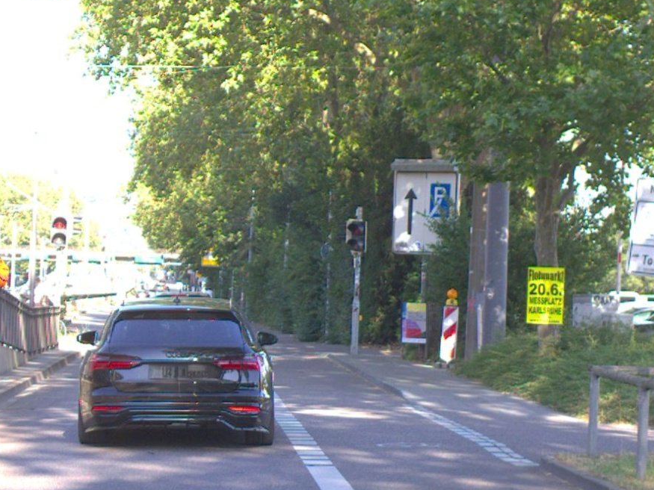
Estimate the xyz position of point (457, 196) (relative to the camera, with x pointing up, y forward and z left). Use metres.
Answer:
(1.02, 54.85, -2.77)

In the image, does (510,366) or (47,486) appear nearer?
(47,486)

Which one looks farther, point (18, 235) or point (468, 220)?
point (468, 220)

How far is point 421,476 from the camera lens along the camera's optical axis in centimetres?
2045

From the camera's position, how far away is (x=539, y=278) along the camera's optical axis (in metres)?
51.5

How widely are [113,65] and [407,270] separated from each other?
12370mm

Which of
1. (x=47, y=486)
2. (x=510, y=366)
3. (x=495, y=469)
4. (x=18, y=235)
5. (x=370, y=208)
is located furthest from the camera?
(x=370, y=208)

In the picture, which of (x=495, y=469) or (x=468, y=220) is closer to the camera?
(x=495, y=469)

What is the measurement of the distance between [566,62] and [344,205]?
25.3m

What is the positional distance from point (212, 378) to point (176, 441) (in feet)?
4.56

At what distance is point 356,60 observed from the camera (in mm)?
62062

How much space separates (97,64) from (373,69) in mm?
7604

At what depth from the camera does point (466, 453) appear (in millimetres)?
23365

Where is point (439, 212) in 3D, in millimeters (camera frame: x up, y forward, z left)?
(694, 55314, -2409)

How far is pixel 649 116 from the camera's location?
37.2 meters

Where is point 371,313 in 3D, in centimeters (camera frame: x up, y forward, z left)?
(-186, 6991, -121)

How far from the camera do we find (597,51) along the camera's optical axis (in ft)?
130

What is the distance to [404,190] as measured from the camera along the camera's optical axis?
213 feet

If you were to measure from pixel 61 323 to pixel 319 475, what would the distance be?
32.1 metres

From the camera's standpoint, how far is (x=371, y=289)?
69.7 metres

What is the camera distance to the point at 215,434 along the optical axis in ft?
84.1

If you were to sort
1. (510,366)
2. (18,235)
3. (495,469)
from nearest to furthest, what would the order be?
1. (495,469)
2. (18,235)
3. (510,366)

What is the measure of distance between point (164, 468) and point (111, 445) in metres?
2.95
